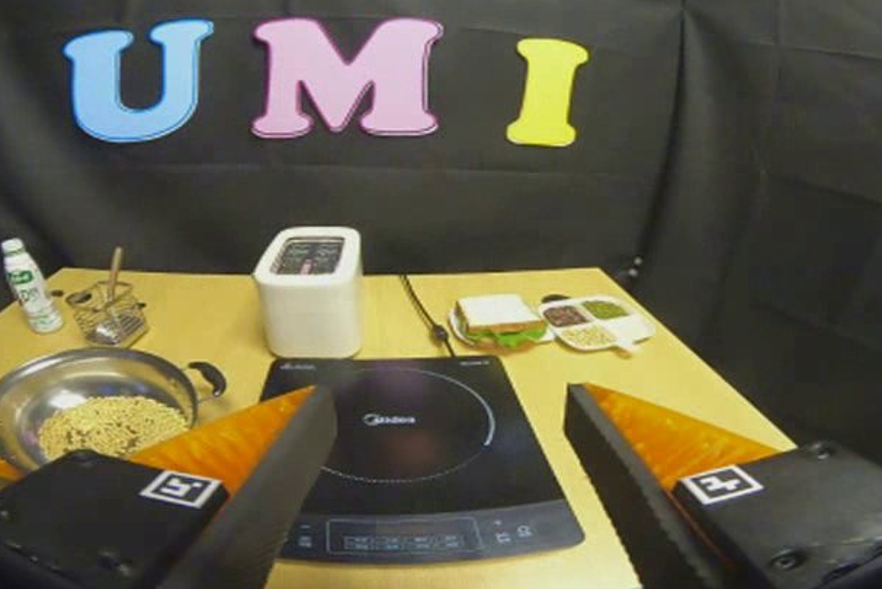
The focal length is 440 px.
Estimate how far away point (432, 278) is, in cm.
84.6
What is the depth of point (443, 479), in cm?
34.4
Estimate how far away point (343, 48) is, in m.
0.816
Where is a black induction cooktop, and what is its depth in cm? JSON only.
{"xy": [436, 489], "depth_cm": 33.0}
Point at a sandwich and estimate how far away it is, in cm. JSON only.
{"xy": [494, 319], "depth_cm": 60.4}
